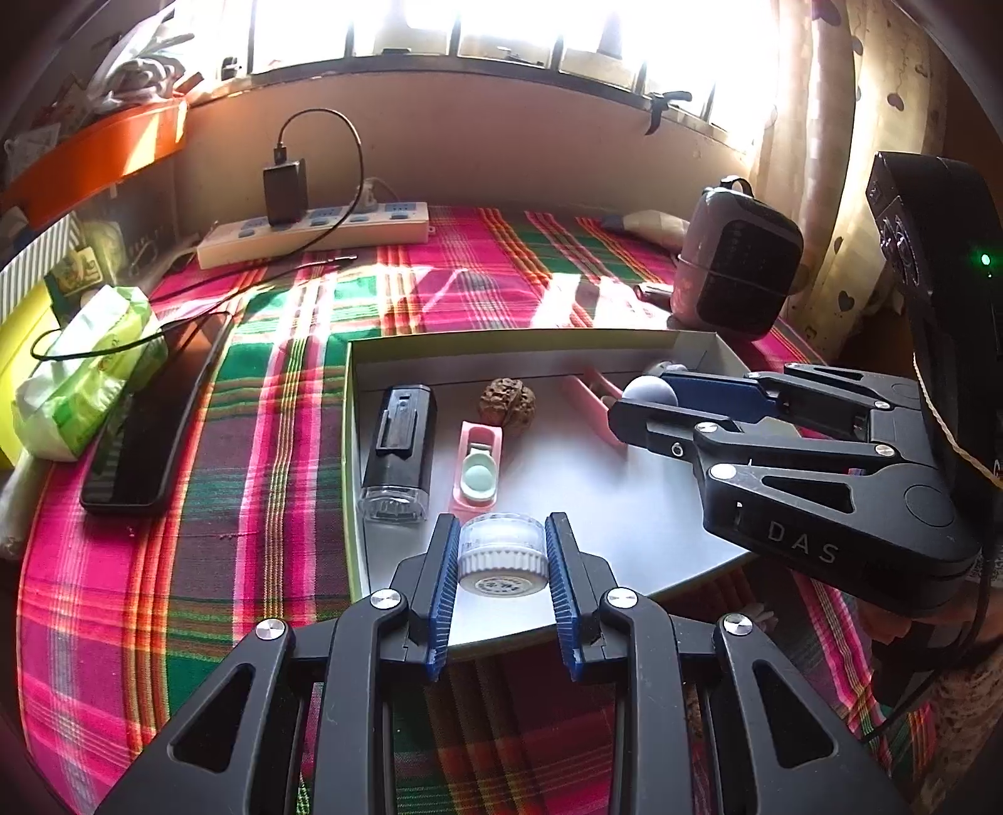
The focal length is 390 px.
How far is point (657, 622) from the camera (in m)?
0.070
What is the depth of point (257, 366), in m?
0.204
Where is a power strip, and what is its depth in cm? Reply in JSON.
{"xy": [314, 232], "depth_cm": 30.7}
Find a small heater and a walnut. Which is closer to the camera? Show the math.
Small heater: at (734, 264), depth: about 25.1 cm
Walnut: at (506, 402), depth: about 18.0 cm
Compare the depths: 18.0 < 25.1
Answer: walnut
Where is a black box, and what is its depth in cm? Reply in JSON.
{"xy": [400, 453], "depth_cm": 15.1}
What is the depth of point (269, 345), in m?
0.219
